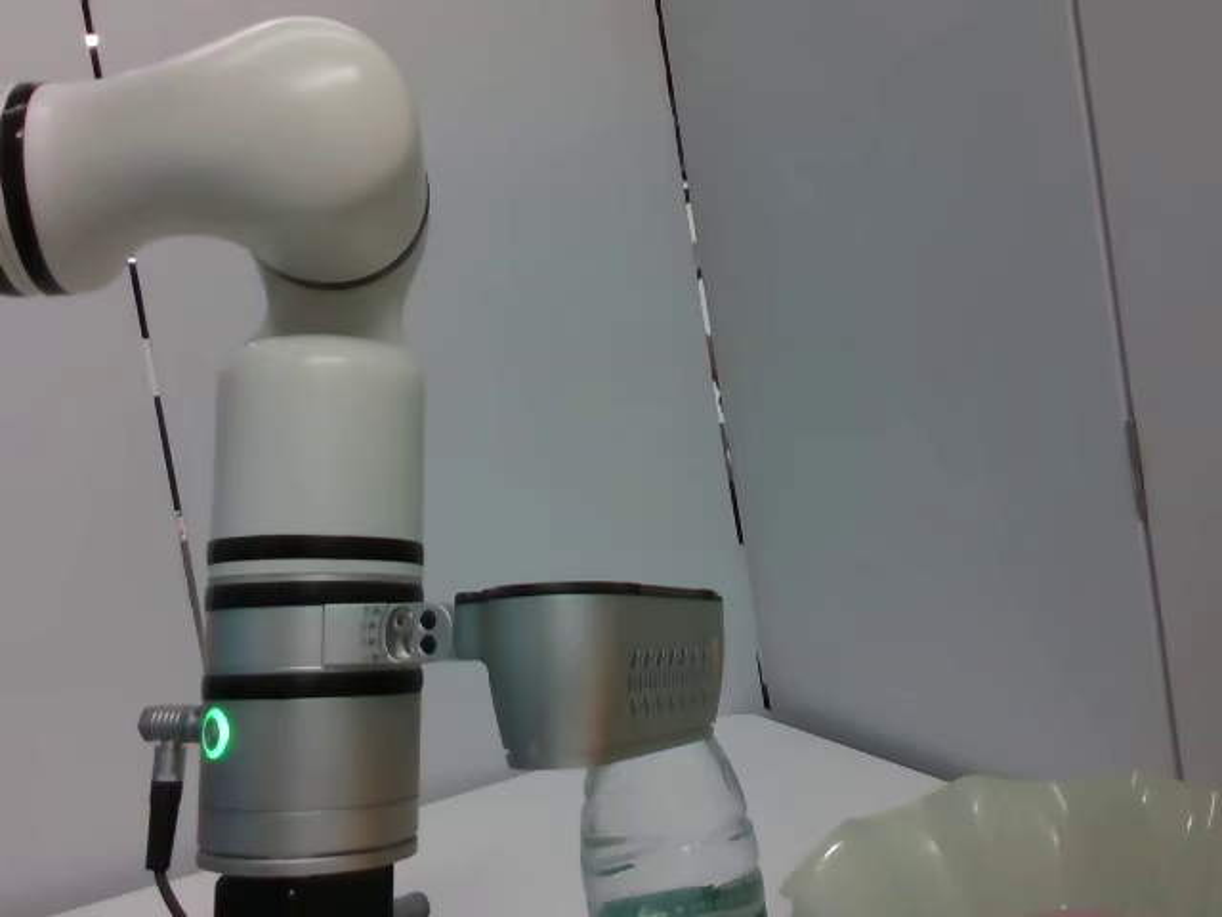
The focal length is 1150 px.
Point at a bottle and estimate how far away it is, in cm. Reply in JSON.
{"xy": [659, 853], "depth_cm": 36.9}
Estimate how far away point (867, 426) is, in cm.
73.2
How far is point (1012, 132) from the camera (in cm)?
58.0
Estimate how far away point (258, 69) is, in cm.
31.8
